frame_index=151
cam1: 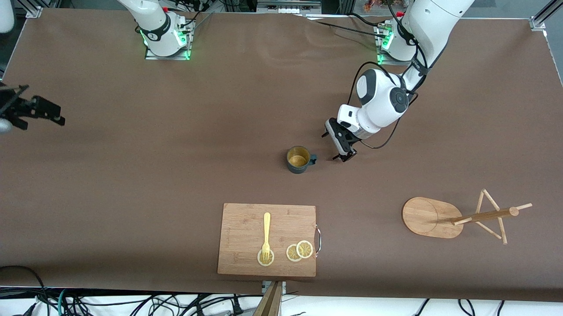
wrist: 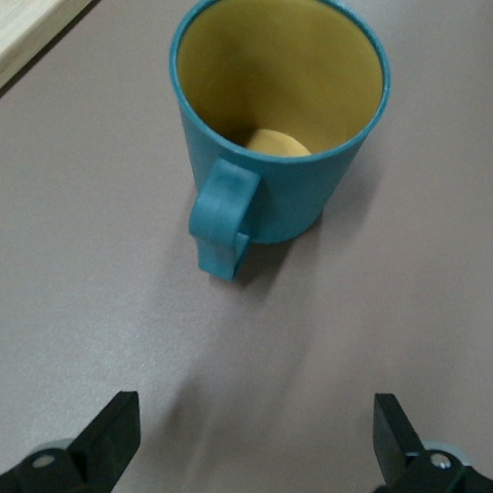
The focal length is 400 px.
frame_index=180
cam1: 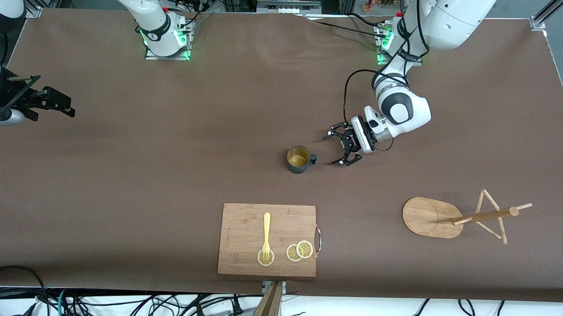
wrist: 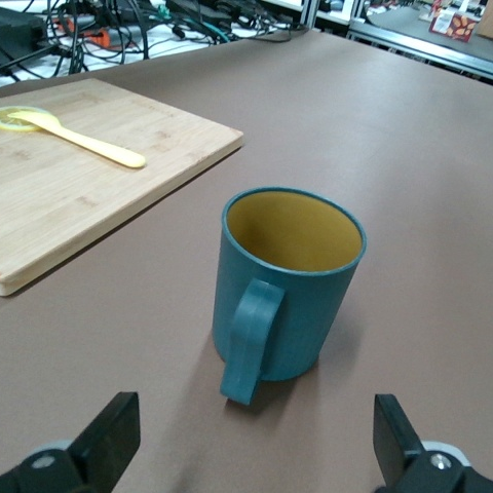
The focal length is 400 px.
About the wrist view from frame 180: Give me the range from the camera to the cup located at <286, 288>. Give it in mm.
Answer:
194 mm from the camera.
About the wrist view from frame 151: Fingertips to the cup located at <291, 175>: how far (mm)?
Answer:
I'd put it at 93 mm.
